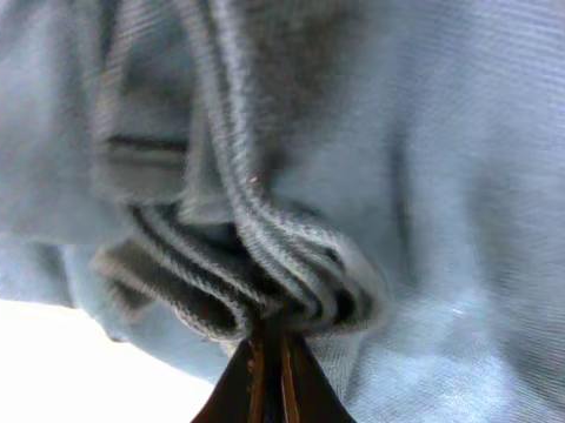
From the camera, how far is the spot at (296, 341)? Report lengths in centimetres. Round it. 8 centimetres
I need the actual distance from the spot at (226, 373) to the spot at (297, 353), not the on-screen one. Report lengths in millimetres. 16 millimetres
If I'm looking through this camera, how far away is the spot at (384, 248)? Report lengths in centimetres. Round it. 12 centimetres
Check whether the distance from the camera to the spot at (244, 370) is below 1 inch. no
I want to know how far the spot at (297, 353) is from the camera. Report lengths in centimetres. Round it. 8 centimetres
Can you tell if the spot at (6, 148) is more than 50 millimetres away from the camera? yes
